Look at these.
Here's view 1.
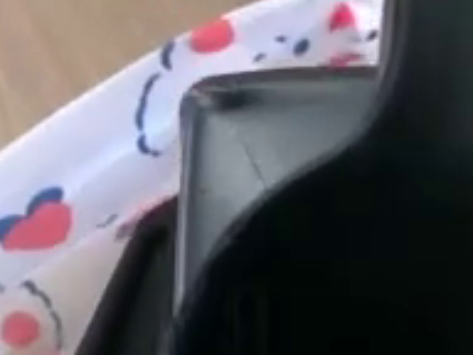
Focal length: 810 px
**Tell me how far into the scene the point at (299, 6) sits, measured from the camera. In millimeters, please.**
Measured from the camera, the point at (299, 6) is 256 millimeters away.

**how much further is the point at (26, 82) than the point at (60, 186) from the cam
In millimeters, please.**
With the point at (60, 186) set to zero depth, the point at (26, 82) sits at 212 millimeters.

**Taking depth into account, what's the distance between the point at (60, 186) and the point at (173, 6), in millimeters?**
A string stretched from the point at (60, 186) to the point at (173, 6) would measure 223 millimeters.

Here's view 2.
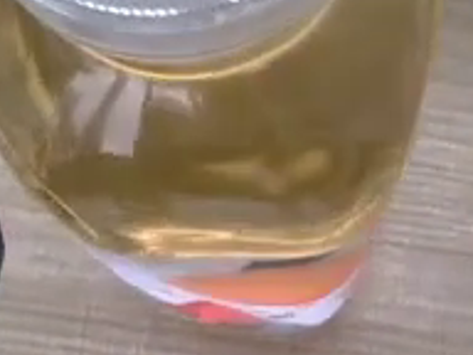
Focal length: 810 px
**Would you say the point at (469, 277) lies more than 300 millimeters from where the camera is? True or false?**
False

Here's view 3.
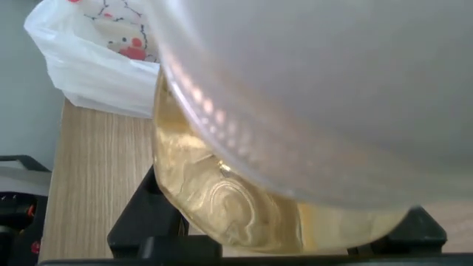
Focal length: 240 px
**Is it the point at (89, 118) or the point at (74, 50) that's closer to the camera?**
From the camera's viewpoint, the closer of the point at (89, 118) and the point at (74, 50) is the point at (74, 50).

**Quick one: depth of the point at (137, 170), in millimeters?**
The point at (137, 170) sits 302 millimeters from the camera.

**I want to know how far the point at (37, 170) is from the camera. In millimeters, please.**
Seen from the camera, the point at (37, 170) lies at a depth of 700 millimeters.

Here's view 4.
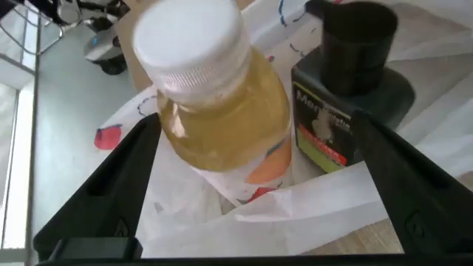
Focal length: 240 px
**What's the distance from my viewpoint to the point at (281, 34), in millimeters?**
The depth of the point at (281, 34) is 197 millimeters.

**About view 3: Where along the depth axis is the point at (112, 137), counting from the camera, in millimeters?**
The range from the camera to the point at (112, 137) is 318 millimeters.

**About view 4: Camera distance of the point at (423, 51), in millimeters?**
The camera is separated from the point at (423, 51) by 217 millimeters.

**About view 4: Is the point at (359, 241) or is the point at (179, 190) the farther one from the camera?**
Of the pair the point at (359, 241) and the point at (179, 190), the one farther out is the point at (179, 190).

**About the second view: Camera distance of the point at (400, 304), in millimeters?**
The estimated depth of the point at (400, 304) from the camera is 230 millimeters.

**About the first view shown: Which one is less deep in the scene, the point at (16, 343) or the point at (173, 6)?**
Of the point at (16, 343) and the point at (173, 6), the one in front from the camera's view is the point at (16, 343).

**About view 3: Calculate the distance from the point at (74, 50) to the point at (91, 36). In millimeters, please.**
The distance separating the point at (74, 50) and the point at (91, 36) is roughly 92 millimeters.

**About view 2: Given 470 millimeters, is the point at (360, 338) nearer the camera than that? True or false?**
True

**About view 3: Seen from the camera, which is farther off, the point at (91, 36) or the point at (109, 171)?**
Between the point at (109, 171) and the point at (91, 36), the one that lies farther from the camera is the point at (91, 36).

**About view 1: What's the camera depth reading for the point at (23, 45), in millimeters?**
Relative to the camera, the point at (23, 45) sits at a depth of 501 millimeters.

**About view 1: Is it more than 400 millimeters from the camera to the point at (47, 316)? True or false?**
False

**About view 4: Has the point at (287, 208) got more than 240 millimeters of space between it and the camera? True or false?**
False

